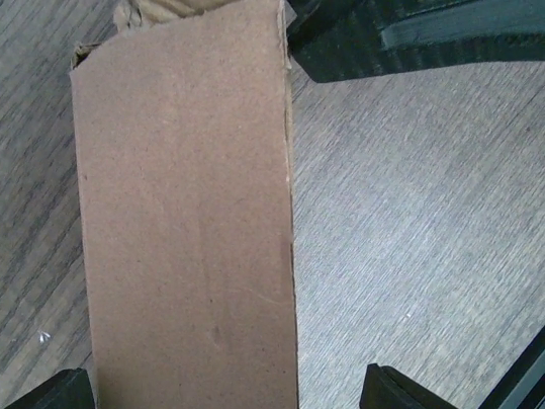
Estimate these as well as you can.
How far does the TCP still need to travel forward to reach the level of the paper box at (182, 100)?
approximately 0.3 inches

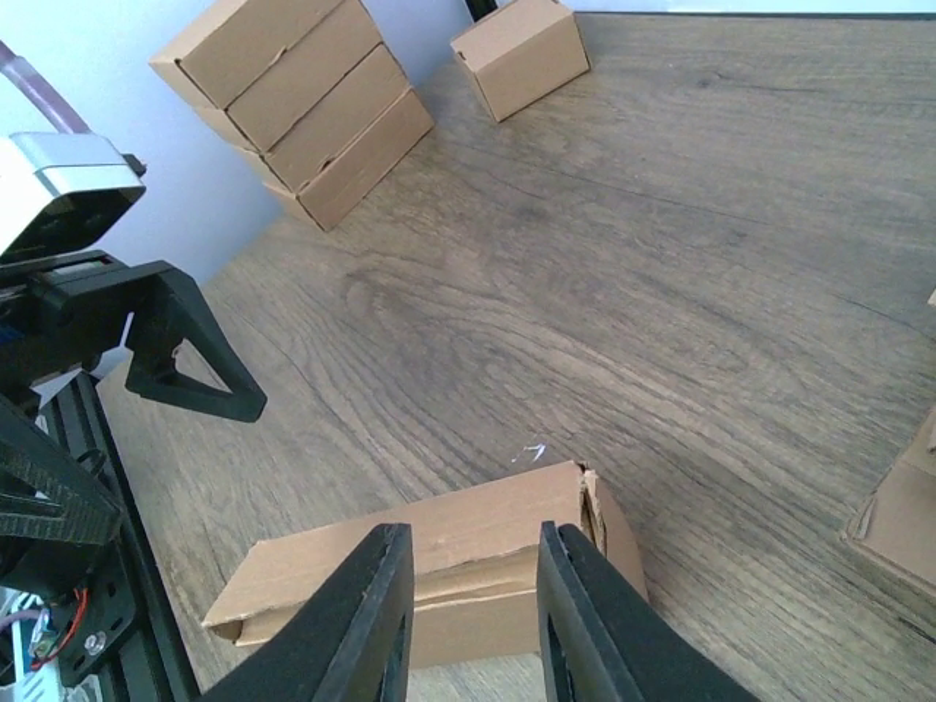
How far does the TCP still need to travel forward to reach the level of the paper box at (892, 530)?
approximately 4.5 inches

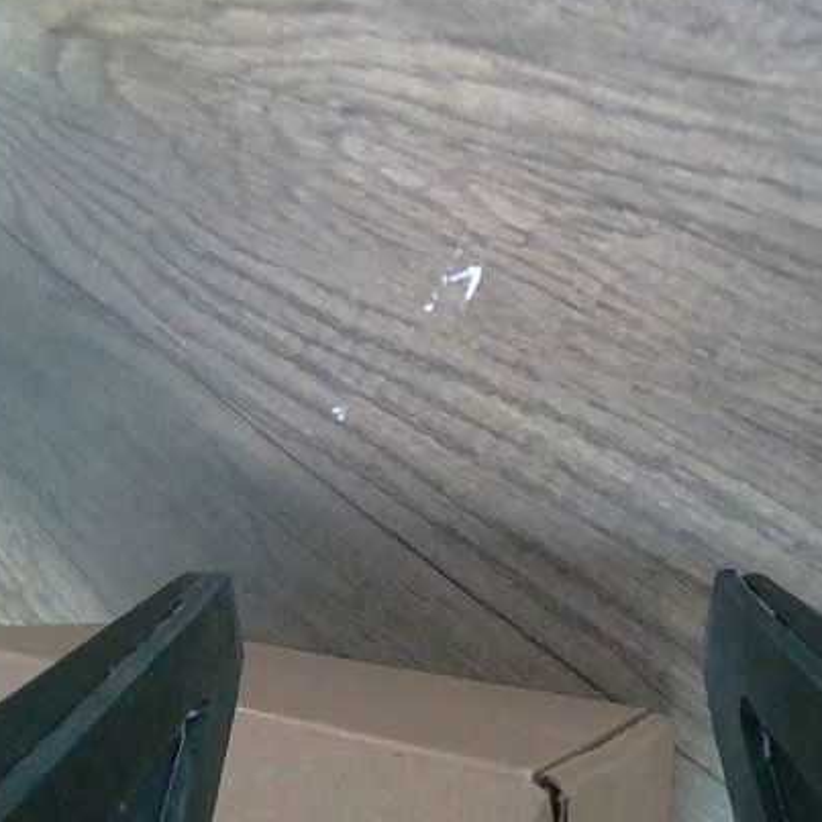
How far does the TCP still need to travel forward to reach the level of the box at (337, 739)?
approximately 1.0 inches

